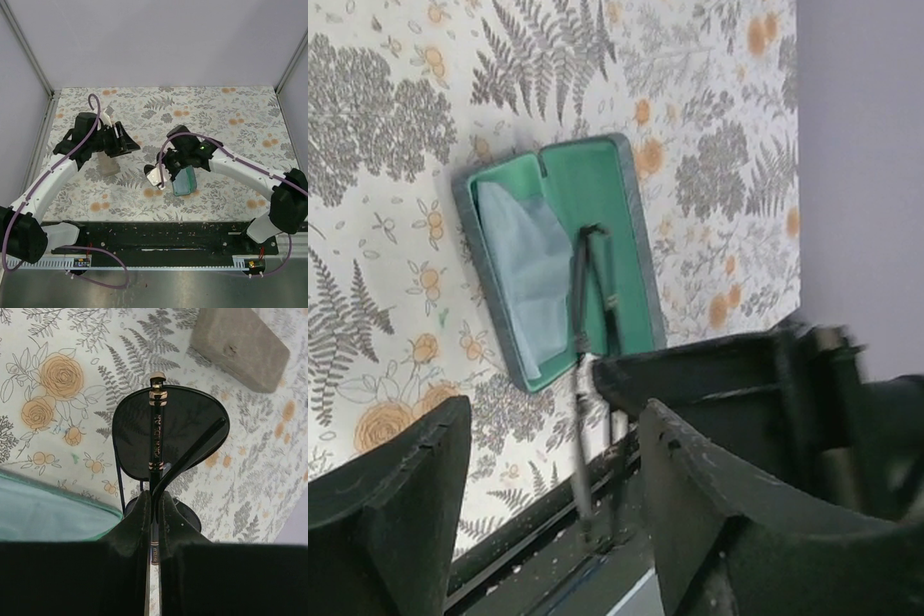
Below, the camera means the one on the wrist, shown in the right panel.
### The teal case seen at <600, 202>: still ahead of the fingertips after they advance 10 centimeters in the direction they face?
Yep.

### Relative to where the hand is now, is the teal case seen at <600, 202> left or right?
Right.

